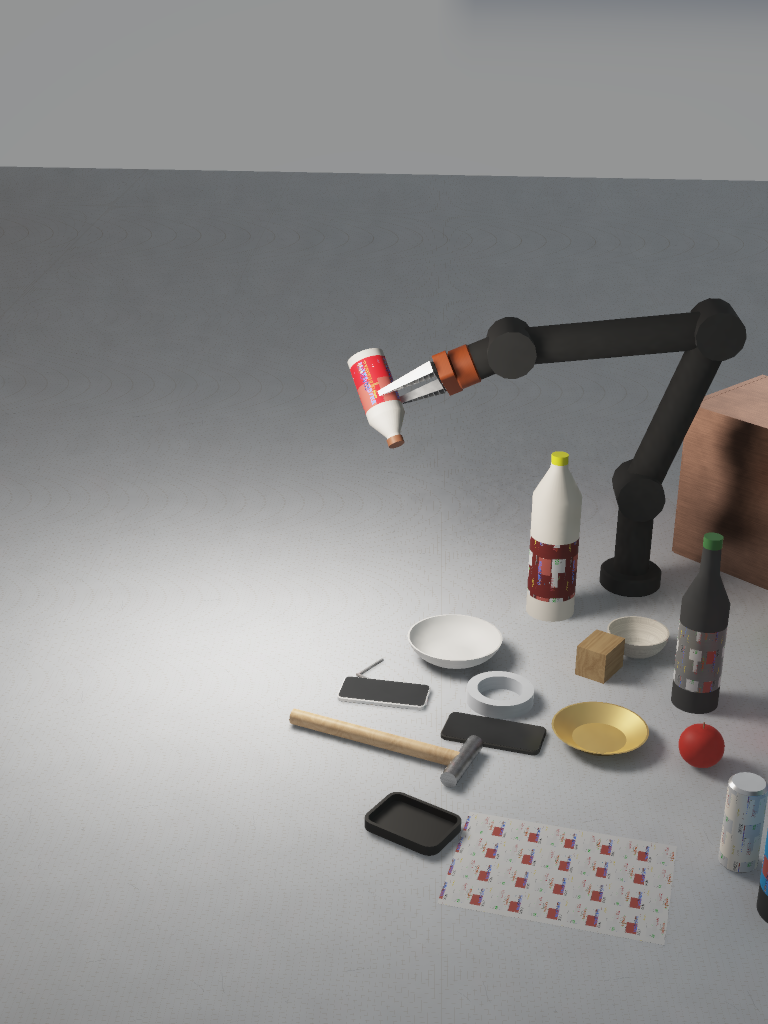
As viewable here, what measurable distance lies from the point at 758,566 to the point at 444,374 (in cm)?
72.7

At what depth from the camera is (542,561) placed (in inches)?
100.47

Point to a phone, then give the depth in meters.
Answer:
[384, 693], 2.344 meters

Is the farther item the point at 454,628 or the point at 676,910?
the point at 454,628

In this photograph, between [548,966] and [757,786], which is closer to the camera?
[548,966]

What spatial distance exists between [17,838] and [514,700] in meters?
0.801

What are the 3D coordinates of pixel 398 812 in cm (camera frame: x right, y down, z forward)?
(2.1, 43.4, 205.5)

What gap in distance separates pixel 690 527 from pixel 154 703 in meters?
1.135

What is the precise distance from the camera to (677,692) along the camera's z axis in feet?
7.614

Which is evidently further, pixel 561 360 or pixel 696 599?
pixel 561 360

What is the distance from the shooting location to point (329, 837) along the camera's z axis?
2005 mm

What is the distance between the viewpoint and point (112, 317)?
433.3 cm

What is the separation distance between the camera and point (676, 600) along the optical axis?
2677mm

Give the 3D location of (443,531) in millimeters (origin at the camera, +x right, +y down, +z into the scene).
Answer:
(123, 40, 2946)

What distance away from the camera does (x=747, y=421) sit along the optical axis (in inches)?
104.45

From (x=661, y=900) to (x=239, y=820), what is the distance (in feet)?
1.967

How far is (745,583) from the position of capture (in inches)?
108.06

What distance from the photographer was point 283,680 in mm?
2394
